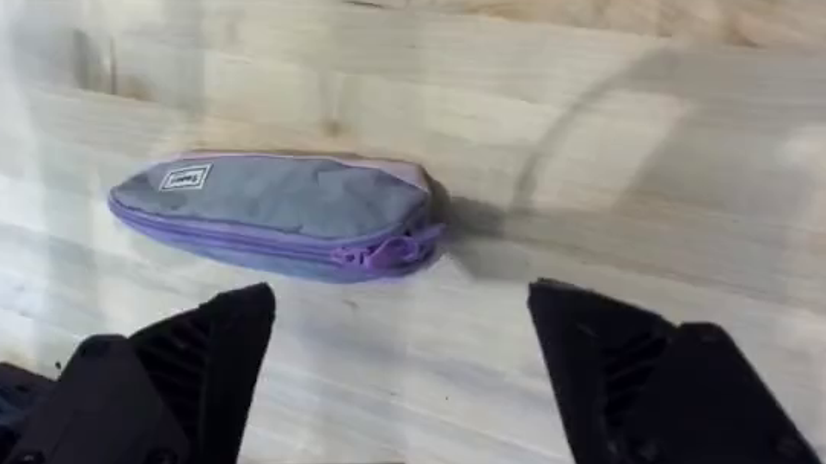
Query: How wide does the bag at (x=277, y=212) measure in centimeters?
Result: about 7.6 cm
